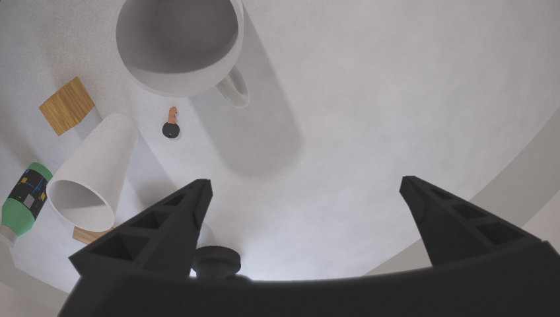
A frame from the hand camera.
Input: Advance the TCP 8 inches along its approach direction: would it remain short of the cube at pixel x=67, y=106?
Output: No
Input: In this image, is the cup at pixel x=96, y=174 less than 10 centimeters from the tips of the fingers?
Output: No
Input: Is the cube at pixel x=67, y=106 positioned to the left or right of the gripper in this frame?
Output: Confirmed: left.
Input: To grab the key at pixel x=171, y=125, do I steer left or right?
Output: I'd say left.
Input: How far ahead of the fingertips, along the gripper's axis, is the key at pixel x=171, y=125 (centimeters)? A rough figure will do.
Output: Estimated 16 centimeters.
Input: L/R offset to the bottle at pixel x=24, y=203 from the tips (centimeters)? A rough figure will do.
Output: Roughly 33 centimeters left.
